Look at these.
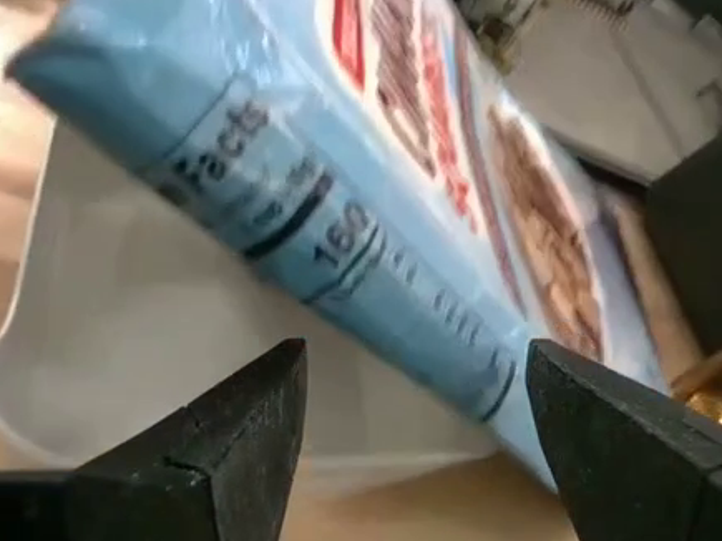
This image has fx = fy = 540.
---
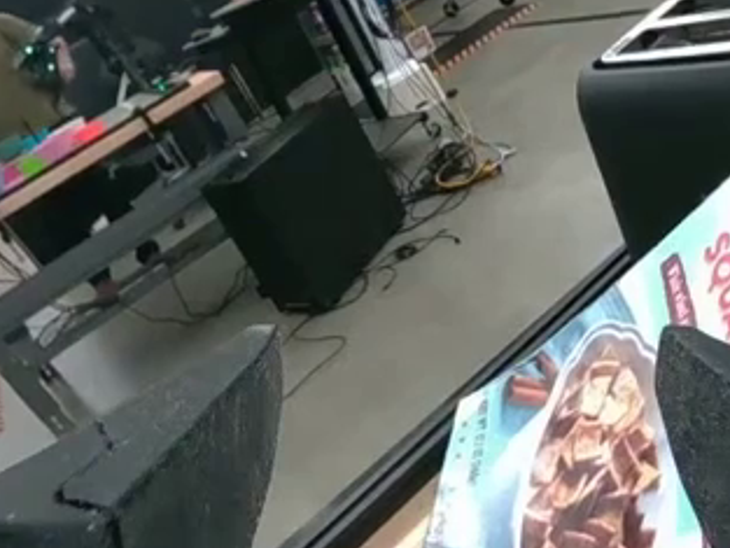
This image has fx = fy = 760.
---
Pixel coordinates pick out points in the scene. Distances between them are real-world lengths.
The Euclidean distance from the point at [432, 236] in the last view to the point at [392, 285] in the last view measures 27.2cm.
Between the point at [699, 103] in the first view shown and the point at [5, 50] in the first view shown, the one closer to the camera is the point at [5, 50] in the first view shown.
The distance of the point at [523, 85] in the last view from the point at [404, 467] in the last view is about 321.5cm.
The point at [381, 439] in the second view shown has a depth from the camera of 190.4cm.
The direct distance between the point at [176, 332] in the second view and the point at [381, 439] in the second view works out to 135.0cm.
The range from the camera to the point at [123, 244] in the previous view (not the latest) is 21.6cm.
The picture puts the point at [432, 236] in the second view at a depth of 266.2cm.
